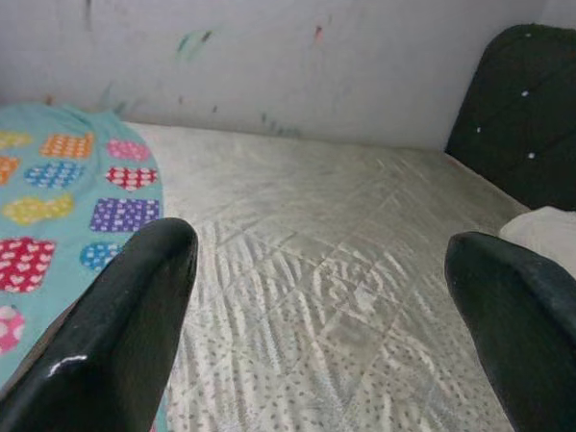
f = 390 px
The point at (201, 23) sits 48 inches from the camera.
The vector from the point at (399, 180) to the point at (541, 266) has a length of 50 inches.
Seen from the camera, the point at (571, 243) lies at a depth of 35 inches.
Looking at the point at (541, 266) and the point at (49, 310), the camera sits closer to the point at (541, 266).
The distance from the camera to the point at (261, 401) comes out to 21 inches.
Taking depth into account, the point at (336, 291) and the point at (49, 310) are 18 inches apart.
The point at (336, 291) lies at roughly 29 inches from the camera.
